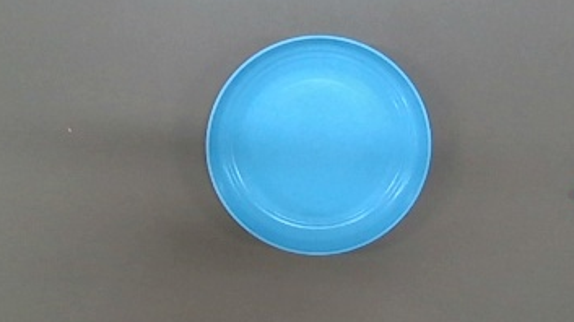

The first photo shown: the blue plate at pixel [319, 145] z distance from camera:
56.8 centimetres
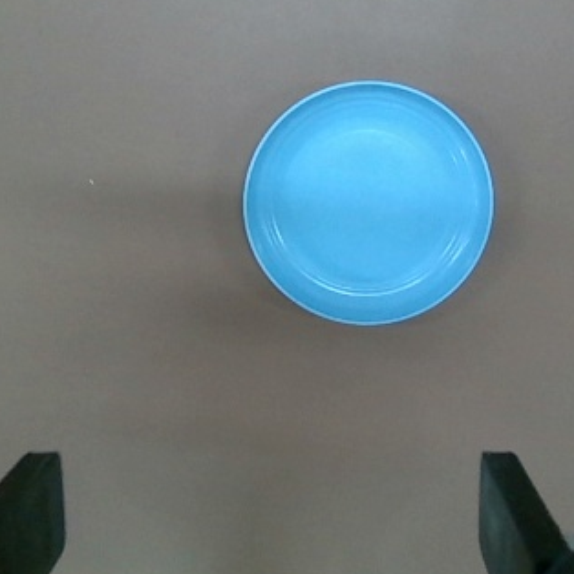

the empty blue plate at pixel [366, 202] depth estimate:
57.5 centimetres
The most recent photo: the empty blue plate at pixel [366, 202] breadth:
19.8 centimetres
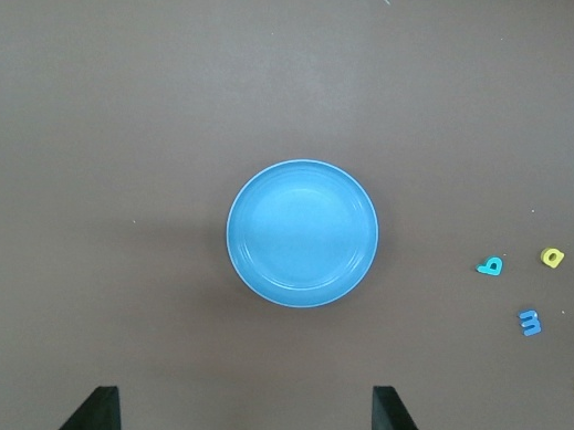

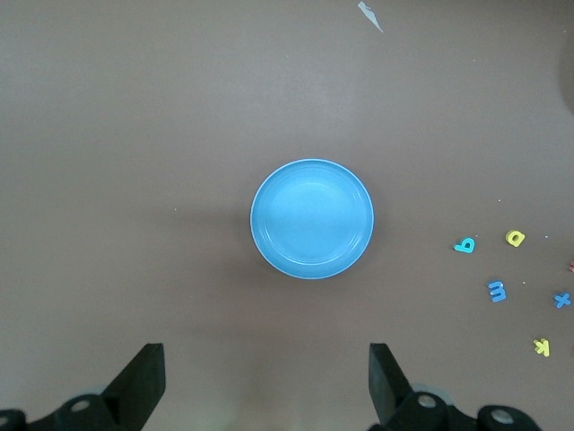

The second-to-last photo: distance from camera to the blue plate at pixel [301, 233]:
57.3 centimetres
